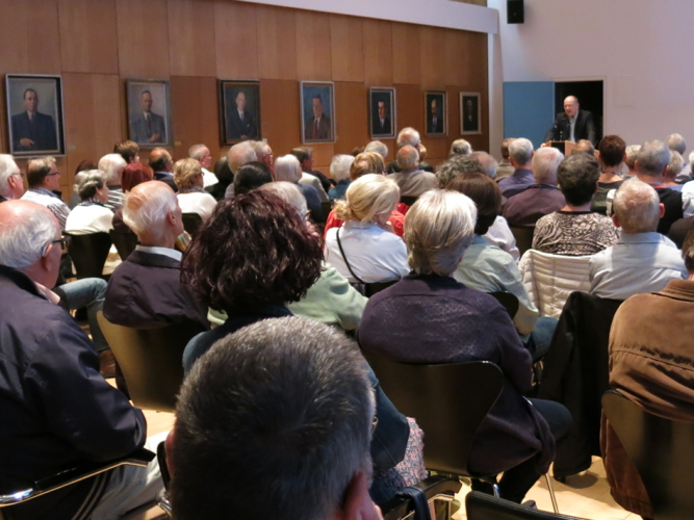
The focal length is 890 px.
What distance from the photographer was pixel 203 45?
39.1 feet

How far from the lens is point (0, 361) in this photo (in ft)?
7.93

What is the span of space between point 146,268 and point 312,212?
3111 mm

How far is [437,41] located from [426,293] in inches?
524

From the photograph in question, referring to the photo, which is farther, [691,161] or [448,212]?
[691,161]

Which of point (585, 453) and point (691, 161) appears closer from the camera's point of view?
point (585, 453)

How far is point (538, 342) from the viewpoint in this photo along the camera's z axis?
3983 millimetres

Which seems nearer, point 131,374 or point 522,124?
point 131,374

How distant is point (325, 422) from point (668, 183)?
6088 mm

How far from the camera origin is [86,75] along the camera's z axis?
10636 mm

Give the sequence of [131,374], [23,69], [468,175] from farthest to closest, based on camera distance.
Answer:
[23,69] > [468,175] > [131,374]

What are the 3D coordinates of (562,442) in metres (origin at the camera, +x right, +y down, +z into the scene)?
(0.88, 0.74, 3.58)

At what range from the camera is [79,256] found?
6411 millimetres

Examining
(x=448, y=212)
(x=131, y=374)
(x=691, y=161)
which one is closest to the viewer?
(x=448, y=212)

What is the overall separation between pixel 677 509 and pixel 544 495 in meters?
1.43

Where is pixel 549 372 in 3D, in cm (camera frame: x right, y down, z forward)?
(80, 45, 347)

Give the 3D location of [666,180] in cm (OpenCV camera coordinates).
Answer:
(263, -66, 717)

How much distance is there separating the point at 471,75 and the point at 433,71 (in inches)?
49.7

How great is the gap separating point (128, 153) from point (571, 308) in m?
6.59

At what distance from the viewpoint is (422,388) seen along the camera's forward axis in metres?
2.74

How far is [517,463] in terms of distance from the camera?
2874mm

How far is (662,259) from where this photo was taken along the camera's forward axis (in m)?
3.49

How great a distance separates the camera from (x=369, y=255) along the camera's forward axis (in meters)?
4.16
